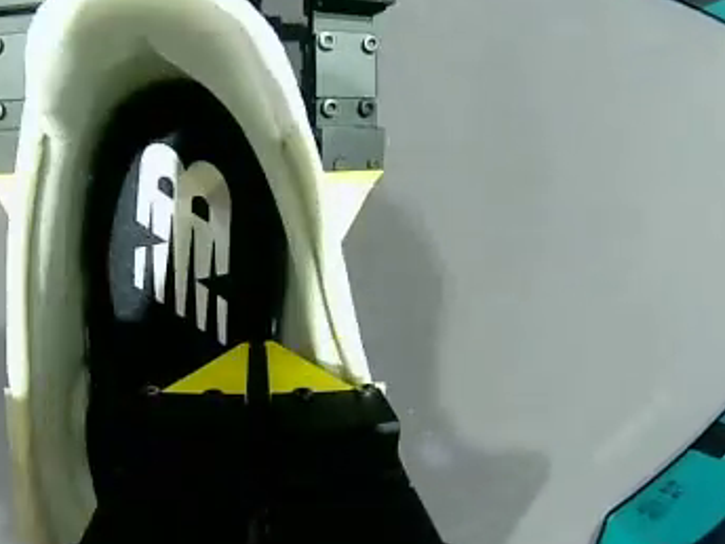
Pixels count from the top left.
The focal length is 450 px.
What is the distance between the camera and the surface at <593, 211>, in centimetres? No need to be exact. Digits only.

23

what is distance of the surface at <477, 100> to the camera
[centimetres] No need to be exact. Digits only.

20

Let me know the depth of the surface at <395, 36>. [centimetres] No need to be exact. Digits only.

18

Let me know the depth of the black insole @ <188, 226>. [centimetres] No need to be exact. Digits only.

12

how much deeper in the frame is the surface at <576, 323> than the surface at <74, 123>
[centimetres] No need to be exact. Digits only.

16

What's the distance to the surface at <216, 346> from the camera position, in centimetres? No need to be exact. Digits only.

13

